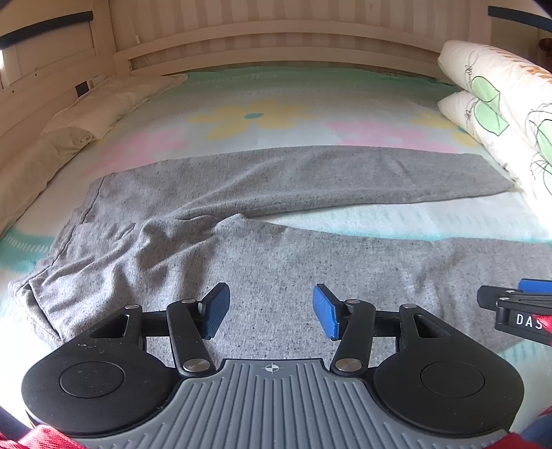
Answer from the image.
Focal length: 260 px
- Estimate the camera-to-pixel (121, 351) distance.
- Roughly 62 millimeters from the viewpoint.
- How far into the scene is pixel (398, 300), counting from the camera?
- Maybe 239 millimeters.
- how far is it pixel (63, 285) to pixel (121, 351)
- I'd say 293 millimeters.
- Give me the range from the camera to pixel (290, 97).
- Roughly 740 millimeters.
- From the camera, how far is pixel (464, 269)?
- It's roughly 252 millimeters from the lens.
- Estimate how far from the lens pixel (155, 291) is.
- It's about 251 millimeters away.
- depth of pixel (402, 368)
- Maybe 56 millimeters.
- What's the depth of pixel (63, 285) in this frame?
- Roughly 248 millimeters.
